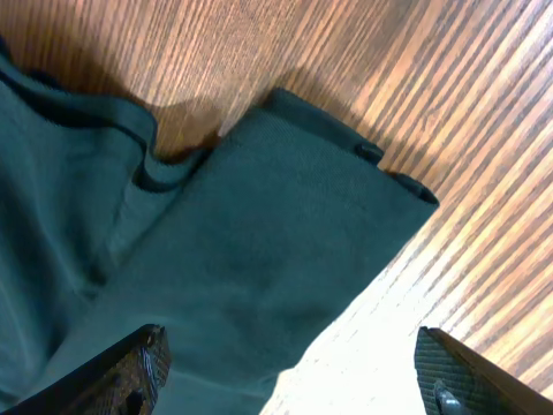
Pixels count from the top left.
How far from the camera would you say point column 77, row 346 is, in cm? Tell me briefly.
Looking through the camera, point column 77, row 346 is about 22.9 centimetres away.
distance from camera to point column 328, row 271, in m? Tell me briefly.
Along the camera's viewing axis, point column 328, row 271 is 0.171 metres out.
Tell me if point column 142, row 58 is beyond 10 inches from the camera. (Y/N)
N
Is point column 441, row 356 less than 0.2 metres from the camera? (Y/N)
Y
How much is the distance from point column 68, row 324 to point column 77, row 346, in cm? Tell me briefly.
A string stretched from point column 68, row 324 to point column 77, row 346 would measure 1.4 centimetres.
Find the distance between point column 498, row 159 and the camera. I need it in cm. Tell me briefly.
In camera coordinates, point column 498, row 159 has a depth of 14.0 centimetres.
